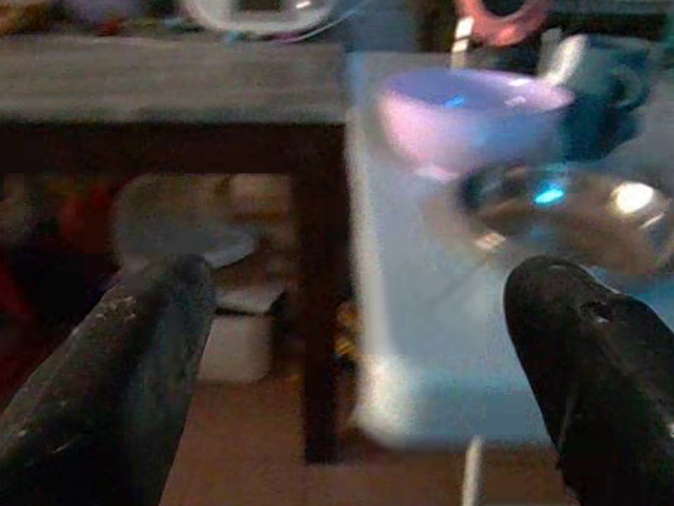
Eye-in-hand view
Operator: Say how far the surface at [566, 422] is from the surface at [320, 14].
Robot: 0.895m
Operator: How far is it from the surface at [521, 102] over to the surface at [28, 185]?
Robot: 1.033m
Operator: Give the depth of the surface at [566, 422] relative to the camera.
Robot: 0.077m
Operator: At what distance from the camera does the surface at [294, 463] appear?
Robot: 0.945m
